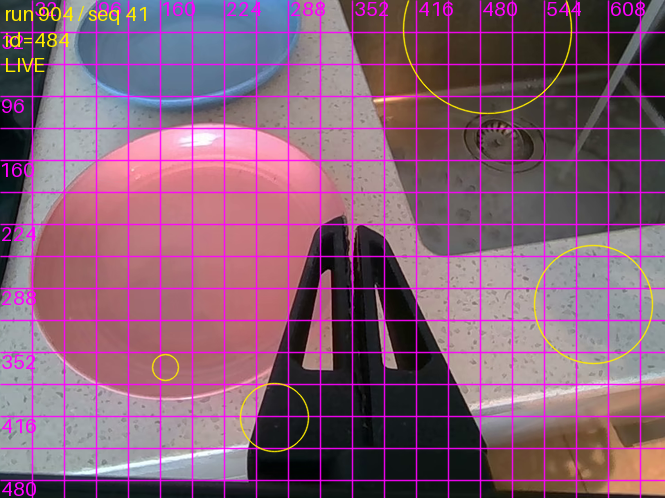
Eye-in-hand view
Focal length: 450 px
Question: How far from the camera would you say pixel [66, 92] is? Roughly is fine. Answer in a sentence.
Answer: Its depth is about 0.39 m.

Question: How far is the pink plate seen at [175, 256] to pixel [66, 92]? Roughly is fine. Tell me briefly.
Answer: ~0.21 m

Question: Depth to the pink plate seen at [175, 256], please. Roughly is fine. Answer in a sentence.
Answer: The pink plate seen at [175, 256] sits about 0.30 m away.

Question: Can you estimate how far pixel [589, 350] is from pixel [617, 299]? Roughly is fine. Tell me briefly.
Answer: Just about 0.04 m.

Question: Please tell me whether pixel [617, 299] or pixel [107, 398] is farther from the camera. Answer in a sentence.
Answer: Pixel [617, 299] is farther.

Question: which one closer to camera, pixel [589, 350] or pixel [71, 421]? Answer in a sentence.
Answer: I'd say pixel [71, 421].

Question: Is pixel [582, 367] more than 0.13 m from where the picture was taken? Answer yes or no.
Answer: Yes.

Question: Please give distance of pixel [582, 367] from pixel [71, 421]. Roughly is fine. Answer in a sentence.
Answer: The distance is about 0.31 m.

